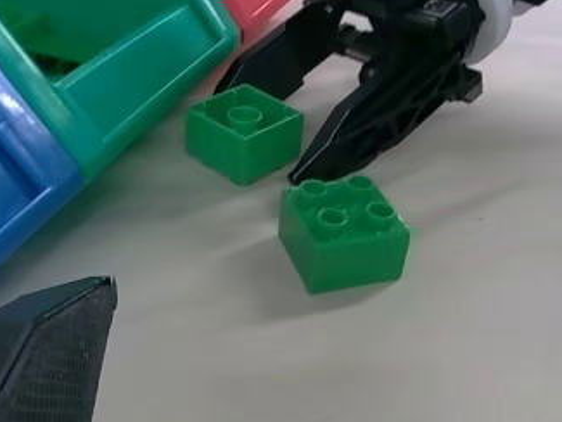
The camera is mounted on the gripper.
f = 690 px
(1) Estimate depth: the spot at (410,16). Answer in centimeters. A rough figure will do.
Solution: 26 centimeters
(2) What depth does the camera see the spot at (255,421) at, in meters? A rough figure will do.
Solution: 0.17 meters
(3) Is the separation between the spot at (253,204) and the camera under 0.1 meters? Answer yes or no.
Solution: no
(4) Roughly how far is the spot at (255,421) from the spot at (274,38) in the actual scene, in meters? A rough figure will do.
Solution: 0.18 meters
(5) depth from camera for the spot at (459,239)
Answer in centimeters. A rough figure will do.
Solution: 23 centimeters
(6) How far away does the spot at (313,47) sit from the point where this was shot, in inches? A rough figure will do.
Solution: 12 inches
